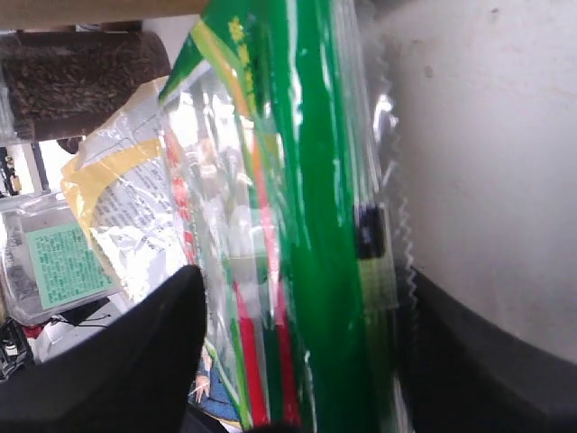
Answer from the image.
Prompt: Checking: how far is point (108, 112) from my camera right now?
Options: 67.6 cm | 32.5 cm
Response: 32.5 cm

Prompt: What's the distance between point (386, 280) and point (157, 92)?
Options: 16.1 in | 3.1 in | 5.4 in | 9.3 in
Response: 9.3 in

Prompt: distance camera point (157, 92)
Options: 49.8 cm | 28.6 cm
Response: 28.6 cm

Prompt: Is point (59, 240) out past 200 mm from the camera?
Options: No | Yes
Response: Yes

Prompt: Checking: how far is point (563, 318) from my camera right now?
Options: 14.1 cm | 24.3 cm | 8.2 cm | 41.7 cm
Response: 14.1 cm

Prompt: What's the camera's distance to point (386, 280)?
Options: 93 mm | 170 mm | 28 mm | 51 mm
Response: 93 mm

